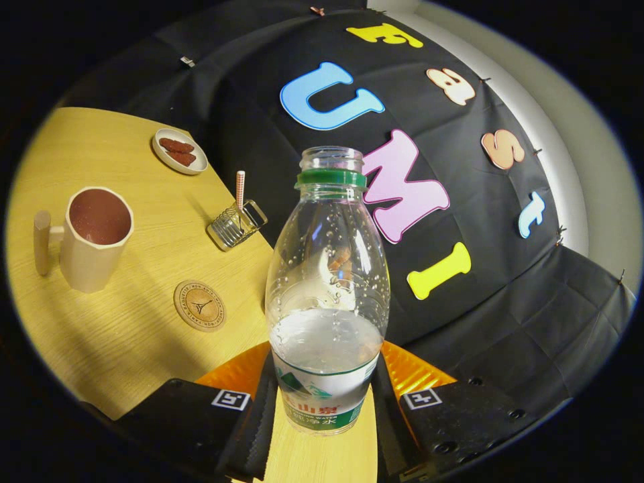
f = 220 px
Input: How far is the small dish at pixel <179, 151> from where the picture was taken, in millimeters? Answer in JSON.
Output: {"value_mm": 498}
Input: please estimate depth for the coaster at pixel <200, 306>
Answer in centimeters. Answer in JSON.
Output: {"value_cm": 27.6}
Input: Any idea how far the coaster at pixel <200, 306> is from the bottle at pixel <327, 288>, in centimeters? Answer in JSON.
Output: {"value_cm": 27.7}
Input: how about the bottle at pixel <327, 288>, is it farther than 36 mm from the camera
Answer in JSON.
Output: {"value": true}
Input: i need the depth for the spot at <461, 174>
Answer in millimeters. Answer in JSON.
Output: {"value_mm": 639}
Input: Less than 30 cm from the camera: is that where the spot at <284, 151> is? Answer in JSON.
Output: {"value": false}
